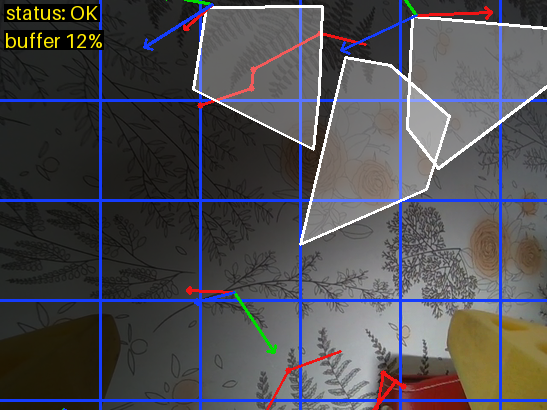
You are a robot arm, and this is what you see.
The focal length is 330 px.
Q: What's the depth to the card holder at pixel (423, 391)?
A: about 17.7 centimeters
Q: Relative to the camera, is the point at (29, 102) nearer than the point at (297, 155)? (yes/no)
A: yes
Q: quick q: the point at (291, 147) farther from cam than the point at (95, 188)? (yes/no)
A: yes
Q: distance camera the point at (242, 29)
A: about 17.0 centimeters
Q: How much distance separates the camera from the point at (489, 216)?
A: about 23.0 centimeters
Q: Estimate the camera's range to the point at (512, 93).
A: about 24.9 centimeters
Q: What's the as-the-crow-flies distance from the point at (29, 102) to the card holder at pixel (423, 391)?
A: about 23.3 centimeters
